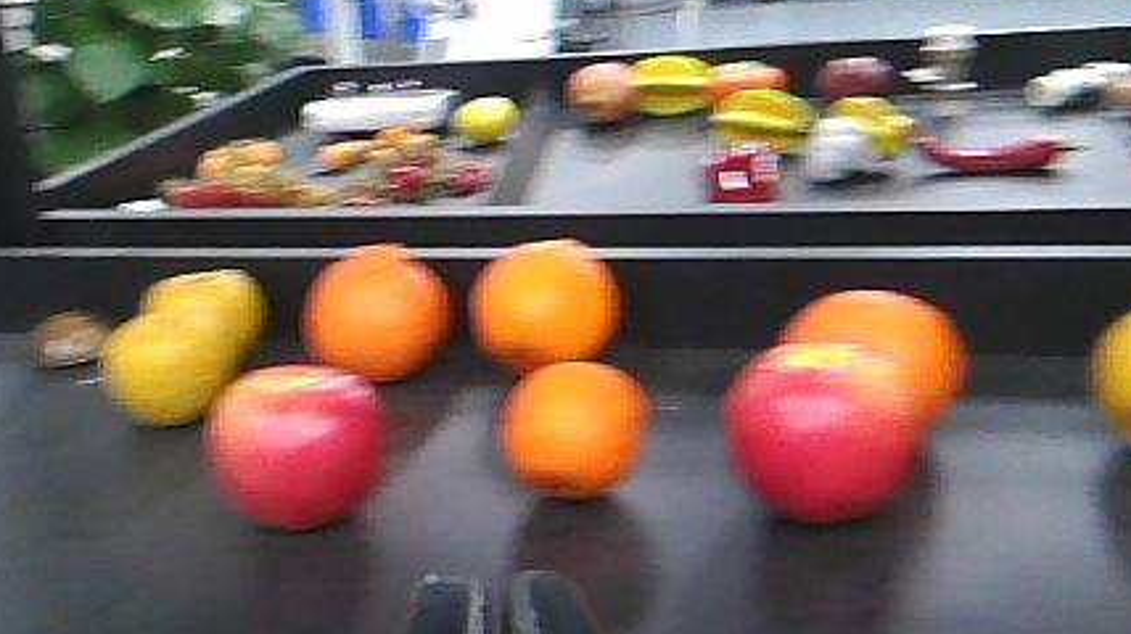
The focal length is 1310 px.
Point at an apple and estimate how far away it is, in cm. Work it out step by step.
Position in the image: (294, 434)
Edges: (207, 447), (384, 447)
Apparent size = 384 - 207 = 177 px
Actual size: about 9.6 cm
Depth = focal length * actual size / apparent size = 1310 * 9.6 / 177 = 71.1 cm
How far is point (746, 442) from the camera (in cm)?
67.3
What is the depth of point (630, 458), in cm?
72.2
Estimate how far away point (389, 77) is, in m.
1.77
